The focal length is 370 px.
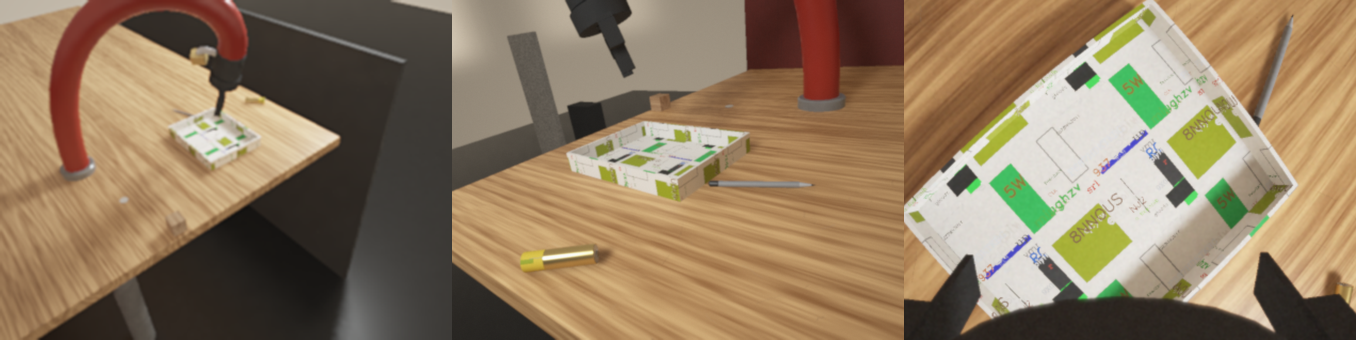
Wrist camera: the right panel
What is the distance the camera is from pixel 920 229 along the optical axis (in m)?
0.206

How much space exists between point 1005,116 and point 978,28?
3.21 inches

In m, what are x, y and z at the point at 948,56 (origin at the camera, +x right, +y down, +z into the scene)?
(-0.128, -0.083, 0.235)

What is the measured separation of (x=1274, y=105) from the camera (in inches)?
11.31

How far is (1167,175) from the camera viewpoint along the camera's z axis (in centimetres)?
26.3

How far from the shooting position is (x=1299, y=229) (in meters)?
0.290

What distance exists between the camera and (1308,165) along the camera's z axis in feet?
0.963

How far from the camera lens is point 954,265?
0.699ft

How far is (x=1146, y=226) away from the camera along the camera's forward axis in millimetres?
259

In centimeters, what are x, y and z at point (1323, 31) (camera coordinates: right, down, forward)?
(18.2, -13.3, 30.3)

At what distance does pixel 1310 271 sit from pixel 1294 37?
206 millimetres

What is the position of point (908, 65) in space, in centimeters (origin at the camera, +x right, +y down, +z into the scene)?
(-15.9, -7.8, 22.8)

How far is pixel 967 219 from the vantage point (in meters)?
0.232

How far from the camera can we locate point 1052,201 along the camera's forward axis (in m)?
0.245
